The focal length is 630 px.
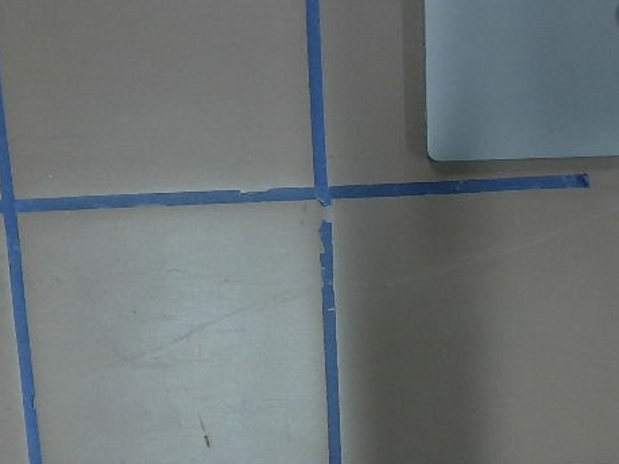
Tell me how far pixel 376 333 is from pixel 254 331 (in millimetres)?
97

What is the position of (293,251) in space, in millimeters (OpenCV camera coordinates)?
(-12, 15, 489)

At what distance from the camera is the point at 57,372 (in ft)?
1.651

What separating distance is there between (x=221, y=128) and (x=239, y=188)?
0.046 meters

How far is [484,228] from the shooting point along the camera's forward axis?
0.482 meters

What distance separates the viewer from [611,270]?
48.0cm

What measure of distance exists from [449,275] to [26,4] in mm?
376

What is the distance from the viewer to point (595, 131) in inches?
18.30

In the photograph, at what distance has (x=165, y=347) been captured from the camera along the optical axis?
498mm

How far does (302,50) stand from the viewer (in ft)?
1.566

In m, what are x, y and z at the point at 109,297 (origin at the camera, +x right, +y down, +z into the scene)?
(-0.156, 0.051, 0.497)

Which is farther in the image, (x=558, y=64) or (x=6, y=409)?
(x=6, y=409)

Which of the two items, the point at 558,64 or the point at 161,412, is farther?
the point at 161,412

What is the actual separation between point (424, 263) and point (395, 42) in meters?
0.169

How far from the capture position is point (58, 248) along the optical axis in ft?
1.625

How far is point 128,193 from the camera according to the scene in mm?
490

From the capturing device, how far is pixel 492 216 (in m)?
0.481

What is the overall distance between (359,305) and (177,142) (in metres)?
0.188

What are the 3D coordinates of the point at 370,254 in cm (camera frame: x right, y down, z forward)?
(4.7, 1.7, 48.7)

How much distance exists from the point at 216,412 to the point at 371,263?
0.173 metres
